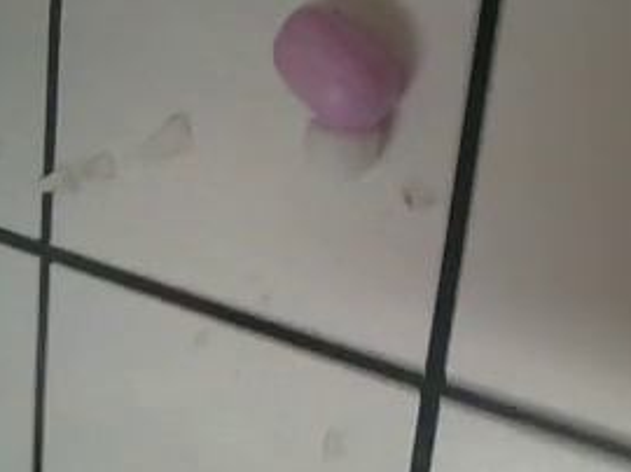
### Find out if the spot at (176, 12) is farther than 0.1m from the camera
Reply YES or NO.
YES

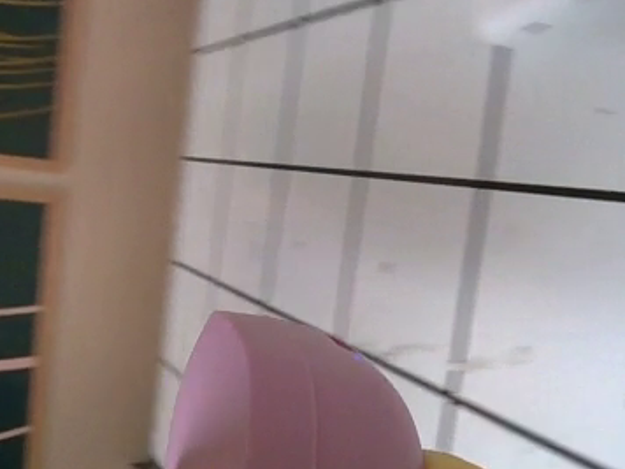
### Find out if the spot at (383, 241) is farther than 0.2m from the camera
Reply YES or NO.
YES

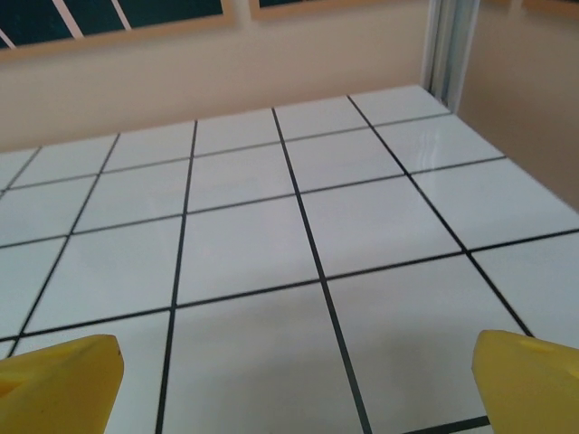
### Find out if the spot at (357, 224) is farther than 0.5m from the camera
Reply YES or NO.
NO

